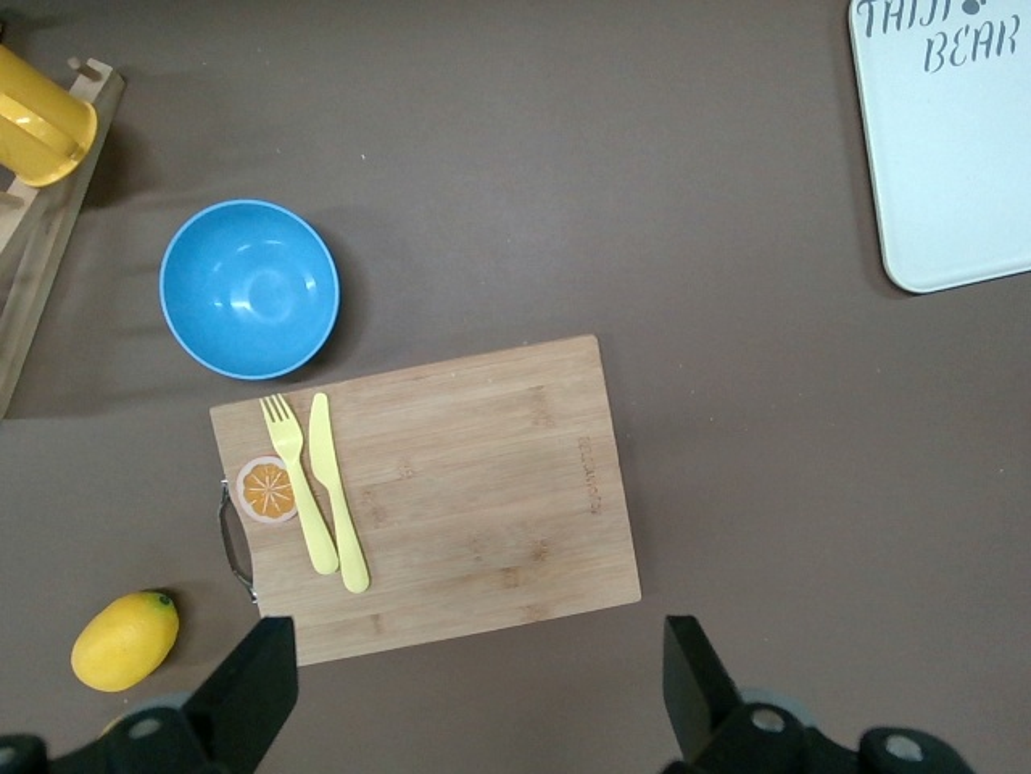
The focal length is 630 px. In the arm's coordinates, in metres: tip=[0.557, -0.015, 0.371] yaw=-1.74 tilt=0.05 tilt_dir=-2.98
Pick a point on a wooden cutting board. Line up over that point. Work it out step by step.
Wooden cutting board: pixel (480, 463)
Spot straight below the gripper: (501, 409)
Error right in the image ≈ -0.019 m
Error up in the image ≈ -0.046 m
Image right, in the arm's axes = (cos(yaw), sin(yaw)) = (cos(-1.74), sin(-1.74)) = (-0.168, -0.986)
Image up, in the arm's axes = (-sin(yaw), cos(yaw)) = (0.986, -0.168)
Move = error right * image right + error up * image up = -0.019 * (-0.168, -0.986) + (-0.046) * (0.986, -0.168) = (-0.042, 0.026) m
New position = tip + move = (0.557, -0.015) + (-0.042, 0.026) = (0.515, 0.011) m
Distance to move = sqrt((-0.042)^2 + 0.026^2) = 0.049 m
Lined up before moving (within 0.02 m)? 0.049 >= 0.02, so no
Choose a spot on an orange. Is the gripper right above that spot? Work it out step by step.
Orange: pixel (263, 487)
Spot straight below the gripper: (501, 409)
Error right in the image ≈ -0.202 m
Error up in the image ≈ -0.061 m
Image right, in the arm's axes = (cos(yaw), sin(yaw)) = (cos(-1.74), sin(-1.74)) = (-0.168, -0.986)
Image up, in the arm's axes = (-sin(yaw), cos(yaw)) = (0.986, -0.168)
Move = error right * image right + error up * image up = -0.202 * (-0.168, -0.986) + (-0.061) * (0.986, -0.168) = (-0.026, 0.209) m
New position = tip + move = (0.557, -0.015) + (-0.026, 0.209) = (0.531, 0.194) m
Distance to move = sqrt((-0.026)^2 + 0.209^2) = 0.211 m
Lined up (within 0.02 m)? 0.211 >= 0.02, so no
